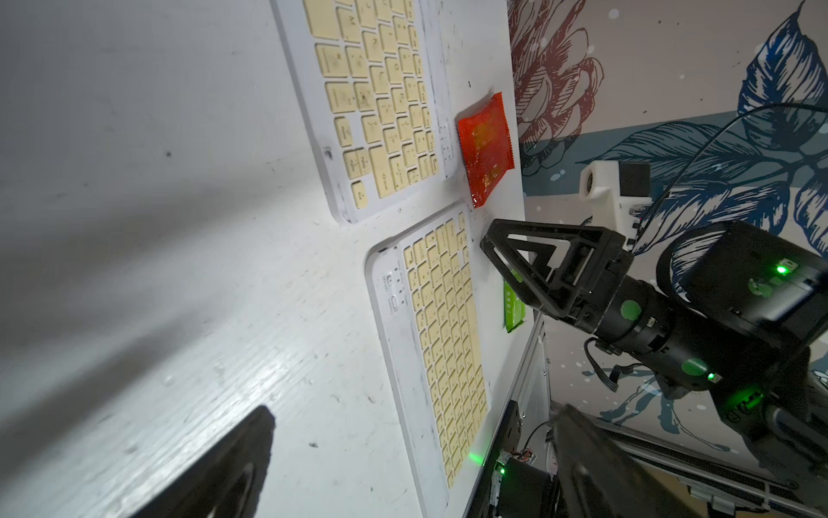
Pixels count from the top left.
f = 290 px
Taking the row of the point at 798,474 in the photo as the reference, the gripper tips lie above it.
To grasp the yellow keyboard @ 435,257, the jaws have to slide right.
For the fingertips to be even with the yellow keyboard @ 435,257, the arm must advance 0.16 metres.
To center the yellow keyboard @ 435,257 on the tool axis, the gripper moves 0.02 metres to the right and 0.03 metres down.
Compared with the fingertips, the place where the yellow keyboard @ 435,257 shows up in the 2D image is higher.
